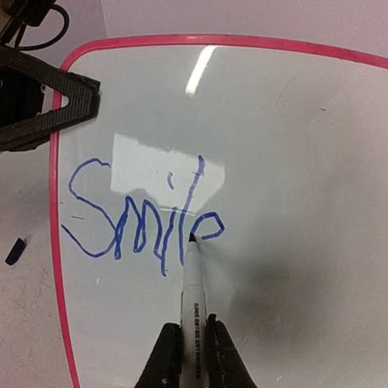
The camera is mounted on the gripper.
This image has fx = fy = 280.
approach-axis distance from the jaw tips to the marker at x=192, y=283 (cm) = 2.2
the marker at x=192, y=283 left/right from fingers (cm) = left: 0.2
